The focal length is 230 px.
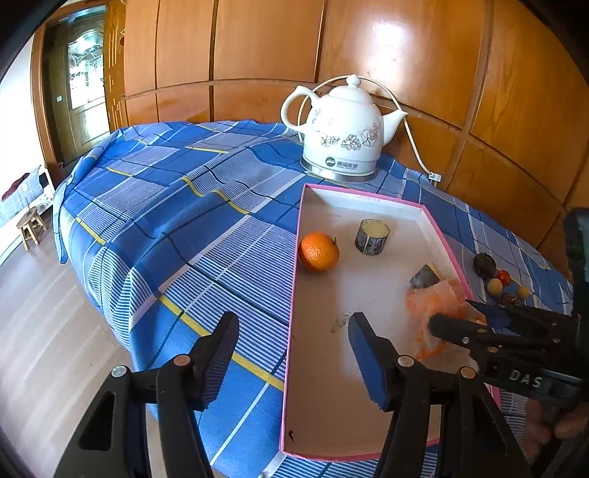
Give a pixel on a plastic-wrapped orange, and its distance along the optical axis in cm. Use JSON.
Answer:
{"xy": [434, 305], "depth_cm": 16.3}

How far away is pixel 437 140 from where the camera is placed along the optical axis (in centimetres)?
40.4

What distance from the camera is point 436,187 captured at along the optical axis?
44.5 cm

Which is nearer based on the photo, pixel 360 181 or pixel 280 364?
pixel 280 364

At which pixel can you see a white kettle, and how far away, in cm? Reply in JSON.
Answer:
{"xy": [344, 129], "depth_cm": 32.2}

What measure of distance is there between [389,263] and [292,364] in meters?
0.16

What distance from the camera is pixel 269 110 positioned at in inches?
22.33

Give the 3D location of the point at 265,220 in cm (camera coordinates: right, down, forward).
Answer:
(-3.4, -4.6, 28.4)

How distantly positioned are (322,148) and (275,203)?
0.470ft

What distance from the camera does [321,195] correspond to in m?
0.31

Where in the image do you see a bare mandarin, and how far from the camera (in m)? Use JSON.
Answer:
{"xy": [318, 252], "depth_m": 0.204}

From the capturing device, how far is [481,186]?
39.9 cm

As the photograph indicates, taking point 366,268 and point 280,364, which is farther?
point 366,268

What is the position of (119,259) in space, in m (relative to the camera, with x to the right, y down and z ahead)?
(-0.196, 0.004, 0.202)

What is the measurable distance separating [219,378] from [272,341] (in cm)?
9.9

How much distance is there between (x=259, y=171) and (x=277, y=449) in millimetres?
390

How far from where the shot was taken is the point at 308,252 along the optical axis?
0.672 feet

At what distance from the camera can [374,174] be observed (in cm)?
42.6

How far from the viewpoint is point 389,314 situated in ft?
0.65

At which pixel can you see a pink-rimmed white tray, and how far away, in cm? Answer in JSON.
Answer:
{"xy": [331, 386], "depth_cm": 14.8}

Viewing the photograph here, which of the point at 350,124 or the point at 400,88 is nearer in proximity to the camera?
the point at 350,124
